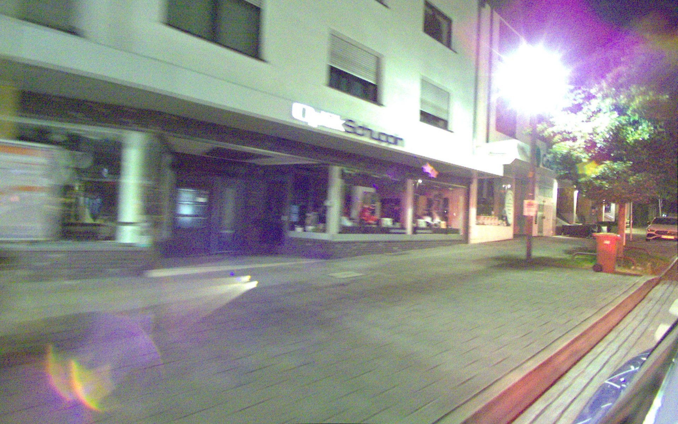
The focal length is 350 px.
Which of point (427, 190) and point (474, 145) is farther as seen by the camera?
point (427, 190)

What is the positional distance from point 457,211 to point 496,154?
2.57 m

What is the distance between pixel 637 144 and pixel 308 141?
821cm

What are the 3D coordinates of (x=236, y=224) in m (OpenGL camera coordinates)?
(-2.89, -0.46, -10.33)

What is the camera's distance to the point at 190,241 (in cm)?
938

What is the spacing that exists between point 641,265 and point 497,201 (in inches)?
323

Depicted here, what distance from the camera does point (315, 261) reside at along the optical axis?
891 centimetres

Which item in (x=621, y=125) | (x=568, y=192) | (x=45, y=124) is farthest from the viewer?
(x=568, y=192)

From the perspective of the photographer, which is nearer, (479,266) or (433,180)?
(479,266)

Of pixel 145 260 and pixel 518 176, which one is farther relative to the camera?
pixel 518 176

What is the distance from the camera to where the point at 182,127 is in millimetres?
6897

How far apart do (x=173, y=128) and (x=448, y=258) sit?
24.8 feet

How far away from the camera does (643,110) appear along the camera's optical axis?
8.50 meters

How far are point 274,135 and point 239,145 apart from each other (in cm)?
91

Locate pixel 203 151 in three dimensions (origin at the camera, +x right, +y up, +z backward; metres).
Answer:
(-3.39, 1.40, -9.06)

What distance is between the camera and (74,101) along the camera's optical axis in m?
6.07

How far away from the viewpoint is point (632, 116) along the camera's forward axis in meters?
9.18

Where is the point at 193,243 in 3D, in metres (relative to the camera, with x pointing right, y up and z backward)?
(-3.79, -0.93, -9.42)

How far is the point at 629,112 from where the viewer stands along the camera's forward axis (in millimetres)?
9211

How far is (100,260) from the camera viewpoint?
20.3 feet

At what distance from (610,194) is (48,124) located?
41.5ft

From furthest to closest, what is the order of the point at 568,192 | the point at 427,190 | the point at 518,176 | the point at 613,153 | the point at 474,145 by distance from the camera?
the point at 568,192
the point at 518,176
the point at 427,190
the point at 474,145
the point at 613,153

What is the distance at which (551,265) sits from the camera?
29.3ft
